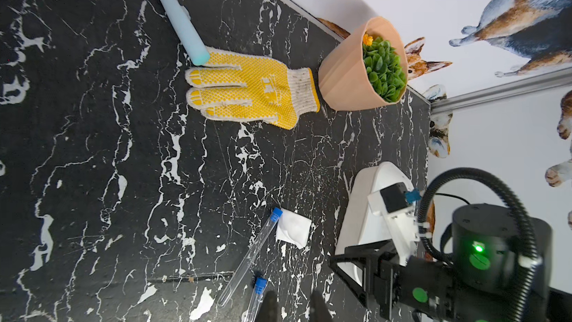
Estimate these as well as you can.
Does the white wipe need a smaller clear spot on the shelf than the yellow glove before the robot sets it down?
yes
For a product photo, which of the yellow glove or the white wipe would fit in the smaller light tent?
the white wipe
